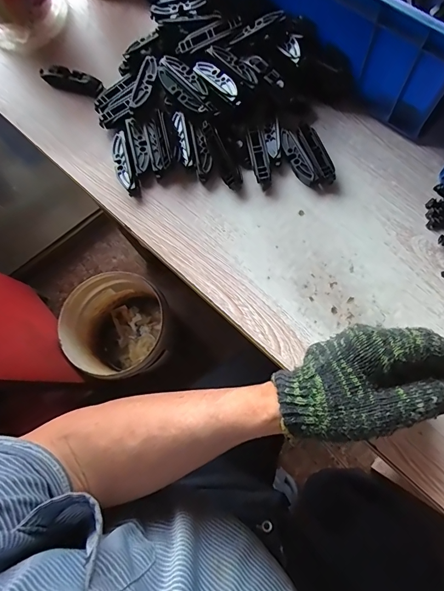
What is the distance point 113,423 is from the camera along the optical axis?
33.8 centimetres

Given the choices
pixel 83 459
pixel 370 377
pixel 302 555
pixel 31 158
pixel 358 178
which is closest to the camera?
pixel 370 377

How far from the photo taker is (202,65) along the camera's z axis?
1.294 feet

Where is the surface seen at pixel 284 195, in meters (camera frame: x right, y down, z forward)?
(0.072, -0.114, 0.397)

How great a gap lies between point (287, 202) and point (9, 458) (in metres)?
0.34

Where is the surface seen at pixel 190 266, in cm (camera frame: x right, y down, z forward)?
(-3.2, -3.1, 37.9)

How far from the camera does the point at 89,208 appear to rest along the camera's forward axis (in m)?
1.19

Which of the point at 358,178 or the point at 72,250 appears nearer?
the point at 358,178

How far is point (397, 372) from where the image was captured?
0.858 ft

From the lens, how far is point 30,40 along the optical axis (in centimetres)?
47.1

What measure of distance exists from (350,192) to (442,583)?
729 millimetres

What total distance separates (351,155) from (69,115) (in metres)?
0.36

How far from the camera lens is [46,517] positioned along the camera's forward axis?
0.28 metres

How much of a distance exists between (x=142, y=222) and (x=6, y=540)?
0.29m

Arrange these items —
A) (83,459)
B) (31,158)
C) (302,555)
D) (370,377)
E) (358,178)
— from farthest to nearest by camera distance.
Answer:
(31,158)
(302,555)
(358,178)
(83,459)
(370,377)

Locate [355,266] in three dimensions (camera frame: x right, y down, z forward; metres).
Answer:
(0.141, -0.031, 0.367)

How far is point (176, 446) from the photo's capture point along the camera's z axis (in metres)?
0.32

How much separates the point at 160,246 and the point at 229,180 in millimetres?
106

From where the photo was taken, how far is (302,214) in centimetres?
38.9

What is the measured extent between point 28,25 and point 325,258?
482 mm

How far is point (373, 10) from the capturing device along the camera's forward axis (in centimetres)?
30.3

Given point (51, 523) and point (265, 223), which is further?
point (265, 223)

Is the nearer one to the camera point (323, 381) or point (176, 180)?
point (323, 381)
